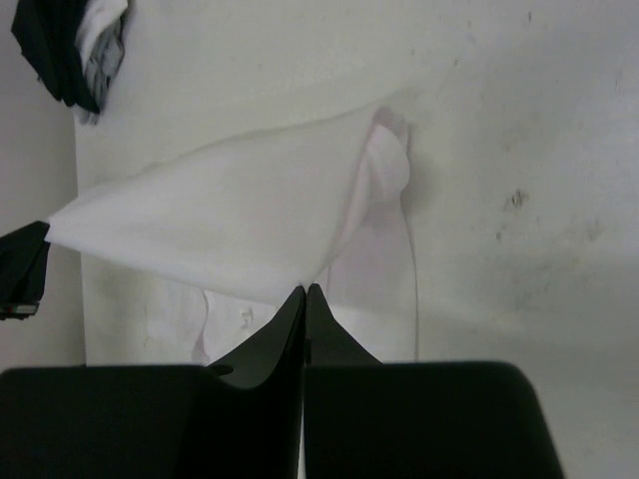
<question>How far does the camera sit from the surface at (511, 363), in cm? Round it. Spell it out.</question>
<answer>Eighteen centimetres</answer>
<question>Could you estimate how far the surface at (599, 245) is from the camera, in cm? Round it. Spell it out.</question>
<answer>Fifteen centimetres</answer>
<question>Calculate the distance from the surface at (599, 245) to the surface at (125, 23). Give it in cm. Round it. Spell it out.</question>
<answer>Fifty-six centimetres</answer>
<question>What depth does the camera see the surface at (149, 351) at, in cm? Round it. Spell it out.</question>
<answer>Forty-eight centimetres</answer>
